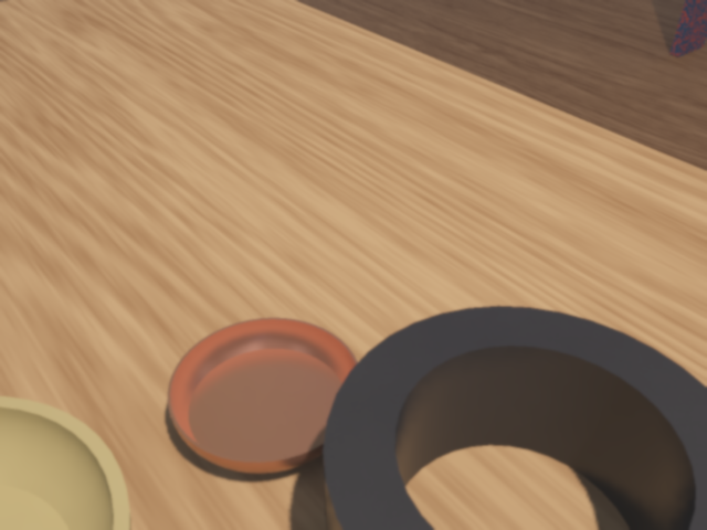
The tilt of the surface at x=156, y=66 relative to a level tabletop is 0°.
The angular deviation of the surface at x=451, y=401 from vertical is 0°.
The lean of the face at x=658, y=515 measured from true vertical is 0°.
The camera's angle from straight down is 53°.
